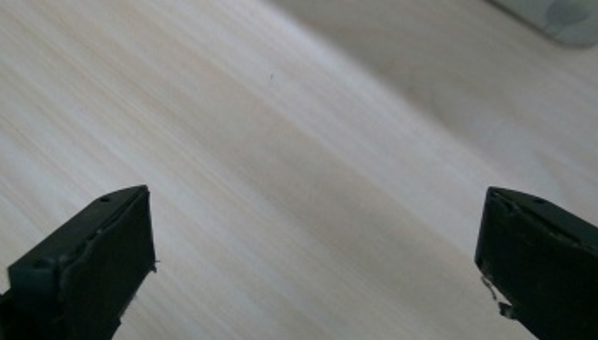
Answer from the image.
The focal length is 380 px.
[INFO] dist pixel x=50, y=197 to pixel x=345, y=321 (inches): 7.4
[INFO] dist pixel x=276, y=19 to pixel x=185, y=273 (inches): 6.3
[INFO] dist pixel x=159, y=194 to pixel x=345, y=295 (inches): 4.8
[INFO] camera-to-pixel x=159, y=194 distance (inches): 8.6
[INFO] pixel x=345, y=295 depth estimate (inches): 8.0
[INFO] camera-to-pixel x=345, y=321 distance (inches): 8.0
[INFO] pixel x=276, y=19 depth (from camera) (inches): 9.1
